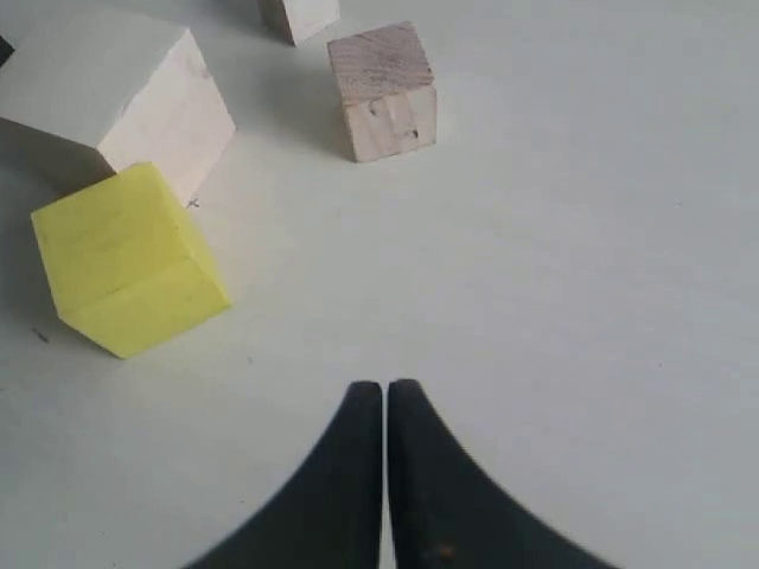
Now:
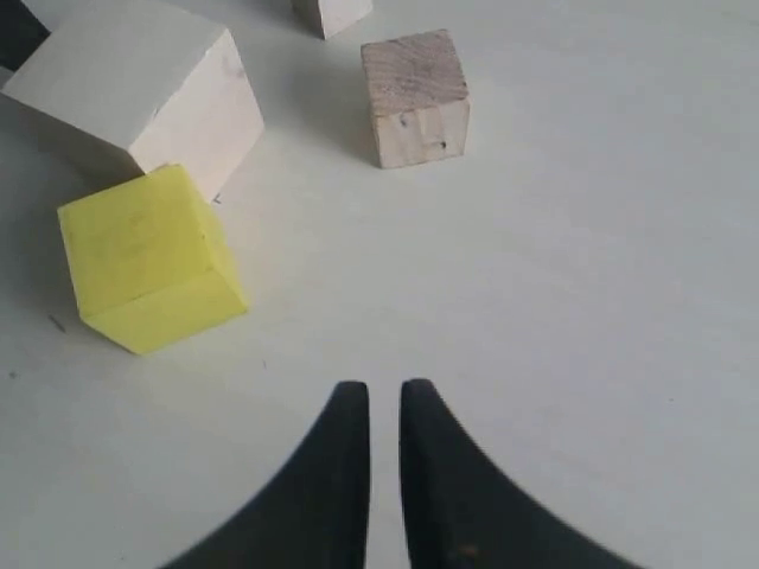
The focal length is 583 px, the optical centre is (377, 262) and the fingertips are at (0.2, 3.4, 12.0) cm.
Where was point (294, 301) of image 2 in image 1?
[276, 297]
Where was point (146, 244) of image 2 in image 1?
[120, 239]
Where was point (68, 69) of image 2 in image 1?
[34, 79]
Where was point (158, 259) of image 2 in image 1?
[132, 252]
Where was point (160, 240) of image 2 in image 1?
[134, 234]
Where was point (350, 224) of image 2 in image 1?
[328, 218]
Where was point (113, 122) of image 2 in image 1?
[81, 123]
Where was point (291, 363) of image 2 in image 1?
[277, 360]
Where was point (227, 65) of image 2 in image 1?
[191, 66]
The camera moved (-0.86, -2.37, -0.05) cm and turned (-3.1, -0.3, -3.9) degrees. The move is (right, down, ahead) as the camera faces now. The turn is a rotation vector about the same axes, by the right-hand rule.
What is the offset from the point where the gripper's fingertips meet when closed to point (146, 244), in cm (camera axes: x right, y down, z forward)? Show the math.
Match in image 1: (120, 239)
Lens distortion: small
Corrected for the turn = (120, 239) rotated by (3.1, 0.3, 3.9) degrees = (126, 190)
Shift in y = 190 − 244 = -54 px
Pixels from centre = 190 − 262 = -72 px
Depth = (focal length × move down − pixels from centre × move ahead) / shift = (583 × (-2.37) − (-72) × (-0.05)) / (-54) = (-1381.71 − 3.6) / (-54) = -1385.31 / (-54) = 25.7 cm
Right of the camera = (x − centre x) × depth / focal length = (146 − 377) × 25.7 / 583 = -10.2 cm
Down from the camera = (y − centre y) × depth / focal length = (244 − 262) × 25.7 / 583 = -0.8 cm
From the fingertips = (right, down, depth) − fingertips = (-10.2, -0.8, 25.7) − (0.2, 3.4, 12.0) = (-10.4, -4.2, 13.7) cm
Would closing now pinch that exact spot? no
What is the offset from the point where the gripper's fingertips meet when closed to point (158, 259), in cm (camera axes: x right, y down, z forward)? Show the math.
Match in image 1: (132, 252)
Lens distortion: small
Corrected for the turn = (132, 252) rotated by (3.1, 0.3, 3.9) degrees = (137, 204)
Shift in y = 204 − 259 = -55 px
Pixels from centre = 204 − 262 = -58 px
Depth = (focal length × move down − pixels from centre × move ahead) / shift = (583 × (-2.37) − (-58) × (-0.05)) / (-55) = (-1381.71 − 2.9) / (-55) = -1384.61 / (-55) = 25.2 cm
Right of the camera = (x − centre x) × depth / focal length = (158 − 377) × 25.2 / 583 = -9.5 cm
Down from the camera = (y − centre y) × depth / focal length = (259 − 262) × 25.2 / 583 = -0.1 cm
From the fingertips = (right, down, depth) − fingertips = (-9.5, -0.1, 25.2) − (0.2, 3.4, 12.0) = (-9.7, -3.5, 13.2) cm
Would closing now pinch that exact spot? no
